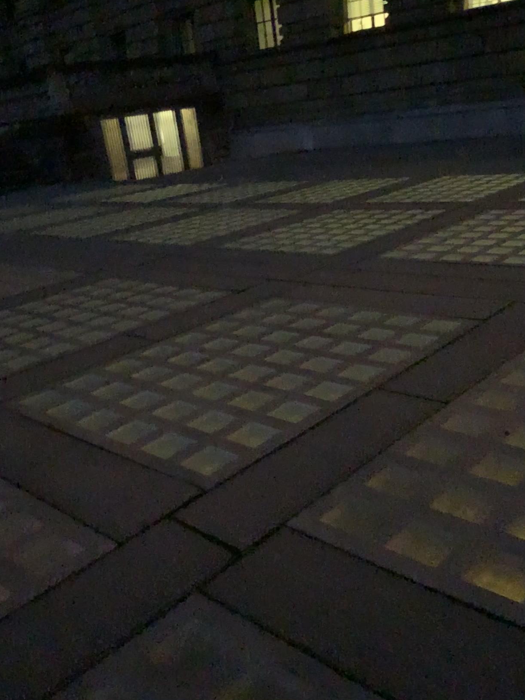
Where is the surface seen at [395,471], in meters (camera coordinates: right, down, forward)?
(0.50, 0.46, 2.59)

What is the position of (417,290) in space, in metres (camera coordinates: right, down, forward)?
(1.08, -0.41, 4.79)

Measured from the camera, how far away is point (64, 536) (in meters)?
2.44

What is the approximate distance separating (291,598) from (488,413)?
53.9 inches

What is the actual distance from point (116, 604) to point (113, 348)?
2567mm

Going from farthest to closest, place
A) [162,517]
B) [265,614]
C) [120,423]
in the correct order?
[120,423] > [162,517] > [265,614]

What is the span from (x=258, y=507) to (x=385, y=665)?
0.87 metres

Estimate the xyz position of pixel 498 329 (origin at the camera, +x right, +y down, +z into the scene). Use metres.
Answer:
(1.33, -0.12, 3.88)

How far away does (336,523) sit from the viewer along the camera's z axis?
2319mm

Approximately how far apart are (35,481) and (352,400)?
145 cm

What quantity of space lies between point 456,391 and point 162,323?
2325mm

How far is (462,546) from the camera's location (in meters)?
2.11

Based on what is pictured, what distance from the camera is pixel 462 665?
166cm

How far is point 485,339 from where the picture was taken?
3762 mm

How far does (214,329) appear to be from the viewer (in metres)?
4.55

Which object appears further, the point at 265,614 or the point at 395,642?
the point at 265,614

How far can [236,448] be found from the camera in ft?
9.63

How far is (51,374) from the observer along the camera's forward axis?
4.12 m

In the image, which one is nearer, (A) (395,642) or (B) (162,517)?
(A) (395,642)

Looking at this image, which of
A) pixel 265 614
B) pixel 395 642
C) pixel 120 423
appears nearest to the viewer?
pixel 395 642

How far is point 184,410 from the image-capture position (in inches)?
134

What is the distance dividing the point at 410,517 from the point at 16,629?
1.28 m
